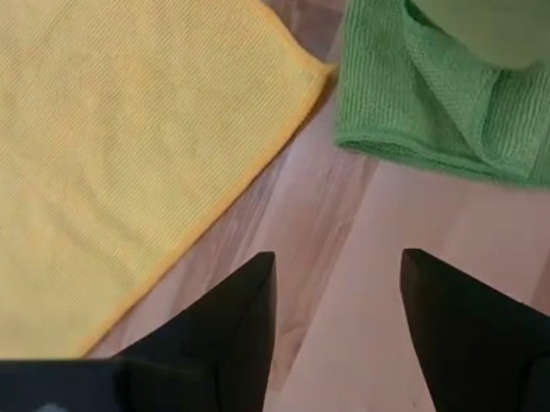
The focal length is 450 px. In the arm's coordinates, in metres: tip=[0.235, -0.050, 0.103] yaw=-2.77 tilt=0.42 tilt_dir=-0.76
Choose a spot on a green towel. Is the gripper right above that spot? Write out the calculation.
Green towel: pixel (472, 91)
Where the gripper would land: (360, 237)
Offset right in the picture ~ 0.052 m
Offset up in the picture ~ 0.069 m
Picture right, in the arm's axes = (cos(yaw), sin(yaw)) = (cos(-2.77), sin(-2.77)) = (-0.932, -0.363)
Picture up, in the arm's axes = (-sin(yaw), cos(yaw)) = (0.363, -0.932)
Move = offset right * picture right + offset up * picture up = 0.052 * (-0.932, -0.363) + 0.069 * (0.363, -0.932) = (-0.023, -0.083) m
Goal = tip + move = (0.235, -0.050) + (-0.023, -0.083) = (0.212, -0.133) m
Length of the move = sqrt((-0.023)**2 + (-0.083)**2) = 0.086 m
Lined up (within 0.02 m)? 0.086 >= 0.02, so no
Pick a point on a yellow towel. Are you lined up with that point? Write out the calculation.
Yellow towel: pixel (27, 119)
Where the gripper would land: (360, 237)
Offset right in the picture ~ -0.192 m
Offset up in the picture ~ 0.066 m
Picture right, in the arm's axes = (cos(yaw), sin(yaw)) = (cos(-2.77), sin(-2.77)) = (-0.932, -0.363)
Picture up, in the arm's axes = (-sin(yaw), cos(yaw)) = (0.363, -0.932)
Move = offset right * picture right + offset up * picture up = -0.192 * (-0.932, -0.363) + 0.066 * (0.363, -0.932) = (0.203, 0.008) m
Goal = tip + move = (0.235, -0.050) + (0.203, 0.008) = (0.438, -0.042) m
Length of the move = sqrt(0.203**2 + 0.008**2) = 0.203 m
Lined up (within 0.02 m)? 0.203 >= 0.02, so no
